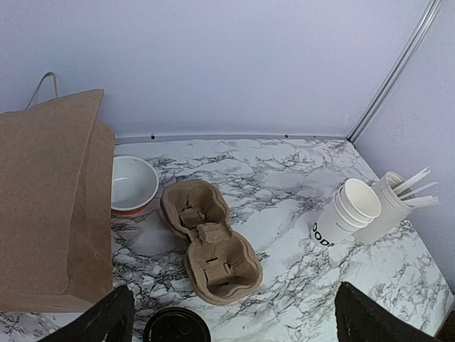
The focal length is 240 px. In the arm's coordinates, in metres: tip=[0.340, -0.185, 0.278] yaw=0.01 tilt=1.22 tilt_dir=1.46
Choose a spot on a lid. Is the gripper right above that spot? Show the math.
Lid: pixel (173, 324)
Spot straight below the gripper: (177, 341)
Gap right in the image ≈ -0.009 m
Gap up in the image ≈ 0.022 m
Image right, in the arm's axes = (cos(yaw), sin(yaw)) = (cos(0.01), sin(0.01)) = (1.000, 0.010)
Image up, in the arm's axes = (-sin(yaw), cos(yaw)) = (-0.010, 1.000)
Move = gap right * image right + gap up * image up = -0.009 * (1.000, 0.010) + 0.022 * (-0.010, 1.000) = (-0.009, 0.022) m
New position = tip + move = (0.340, -0.185) + (-0.009, 0.022) = (0.331, -0.163) m
Length of the move = sqrt((-0.009)^2 + 0.022^2) = 0.024 m
Lined up (within 0.02 m)? 0.024 >= 0.02, so no
